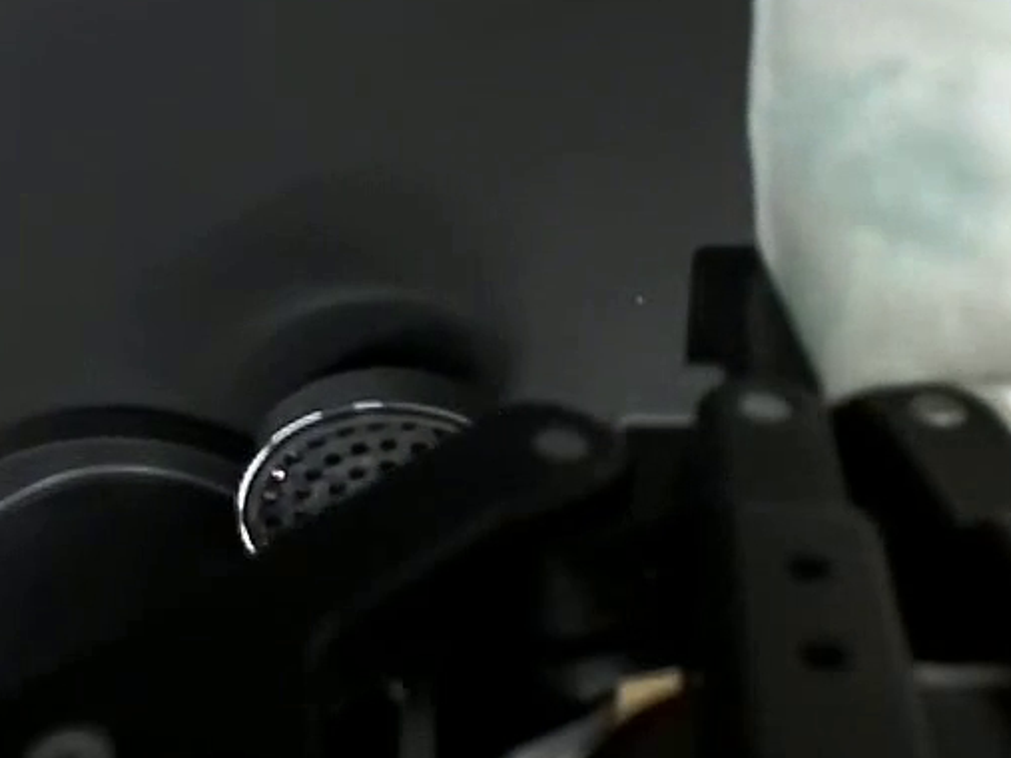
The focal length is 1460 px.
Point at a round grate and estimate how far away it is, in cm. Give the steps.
Position in the image: (343, 443)
Edges: (237, 507), (415, 403)
Apparent span = √((415 - 237)² + (507 - 403)²) = 206 px
True span ≈ 6.3 cm
Distance from the camera = focal length · true span / apparent span = 1460 · 6.3 / 206 = 44.7 cm
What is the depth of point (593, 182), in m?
0.415
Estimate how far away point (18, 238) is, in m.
0.412
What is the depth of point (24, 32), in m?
0.377
